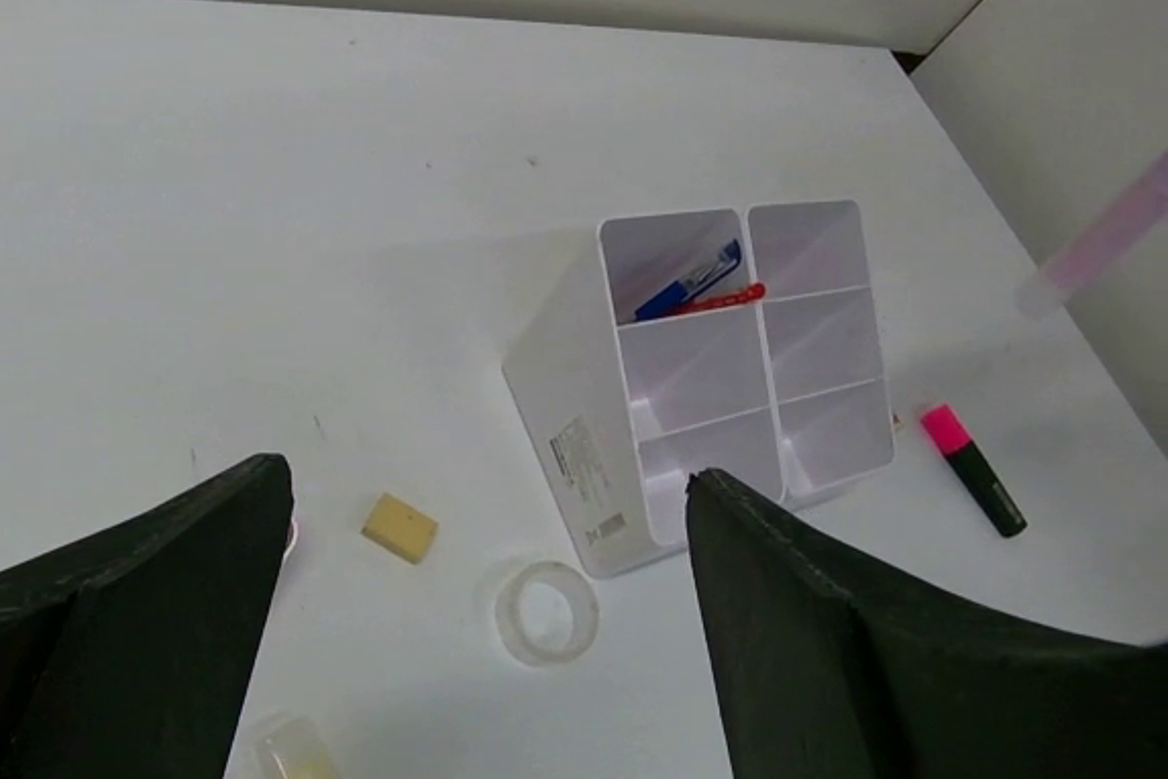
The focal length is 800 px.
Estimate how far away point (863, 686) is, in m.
0.07
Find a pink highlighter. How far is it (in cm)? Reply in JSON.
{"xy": [948, 433], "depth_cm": 59.2}
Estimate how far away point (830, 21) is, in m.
0.81
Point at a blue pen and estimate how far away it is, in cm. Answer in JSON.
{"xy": [704, 278], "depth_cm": 41.7}
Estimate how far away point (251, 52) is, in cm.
52.1
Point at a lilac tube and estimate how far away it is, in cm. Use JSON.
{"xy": [1052, 280], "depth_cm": 38.2}
